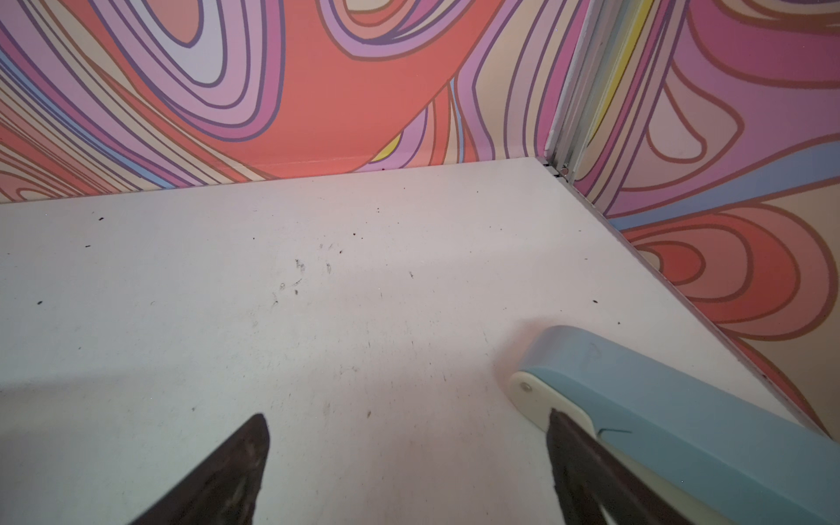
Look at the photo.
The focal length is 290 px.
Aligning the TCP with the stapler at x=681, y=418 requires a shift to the right.
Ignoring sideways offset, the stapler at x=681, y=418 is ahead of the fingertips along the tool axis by 1.7 centimeters.
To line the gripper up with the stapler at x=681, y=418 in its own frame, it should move 11.5 centimeters to the right and 2.0 centimeters down.
